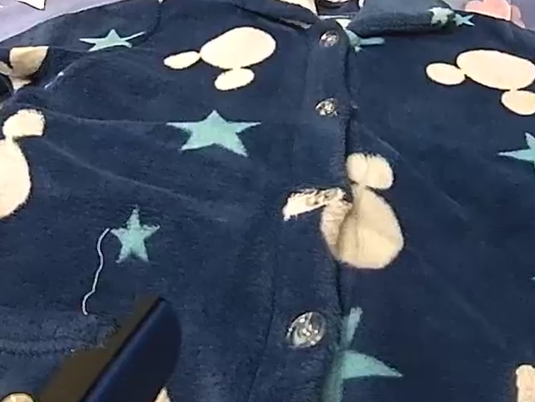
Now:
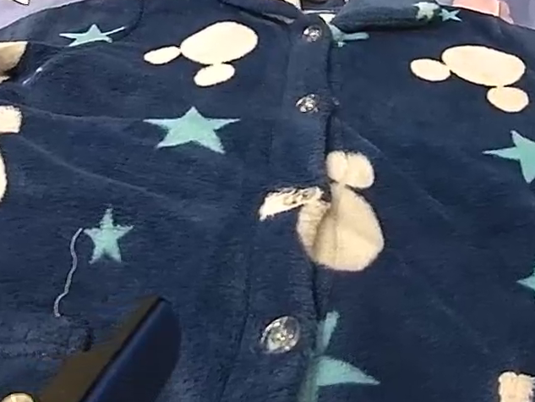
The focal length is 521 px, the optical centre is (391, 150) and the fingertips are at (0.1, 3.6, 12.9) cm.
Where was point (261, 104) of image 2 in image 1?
[281, 108]
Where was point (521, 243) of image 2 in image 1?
out of view
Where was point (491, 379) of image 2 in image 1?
[508, 372]
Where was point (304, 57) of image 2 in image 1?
[322, 61]
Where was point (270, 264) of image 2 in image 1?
[294, 262]
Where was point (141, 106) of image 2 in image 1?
[163, 110]
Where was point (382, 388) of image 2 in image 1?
[405, 381]
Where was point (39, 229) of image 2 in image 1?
[65, 230]
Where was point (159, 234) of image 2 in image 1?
[186, 234]
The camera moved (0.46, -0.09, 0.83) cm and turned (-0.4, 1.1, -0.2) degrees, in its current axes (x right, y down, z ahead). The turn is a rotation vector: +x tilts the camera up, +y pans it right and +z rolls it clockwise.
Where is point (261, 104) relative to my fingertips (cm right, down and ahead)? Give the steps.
Same point in image 1: (281, 108)
Lens distortion: too large to triangulate
Depth ≈ 31.0 cm
Right of the camera ≈ -7.9 cm
Down from the camera ≈ -2.8 cm
Offset = (right, down, depth) − fingertips = (-7.9, -2.8, 31.0) − (0.1, 3.6, 12.9) = (-8.0, -6.4, 18.1) cm
Would the fingertips close on that exact spot? no
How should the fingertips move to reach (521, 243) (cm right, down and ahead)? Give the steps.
Same point in image 1: out of view, so can't triangulate
Depth ≈ 24.2 cm
Right of the camera ≈ 6.2 cm
Down from the camera ≈ 4.5 cm
Offset = (right, down, depth) − fingertips = (6.2, 4.5, 24.2) − (0.1, 3.6, 12.9) = (6.1, 0.9, 11.3) cm
Would the fingertips close on that exact spot? no
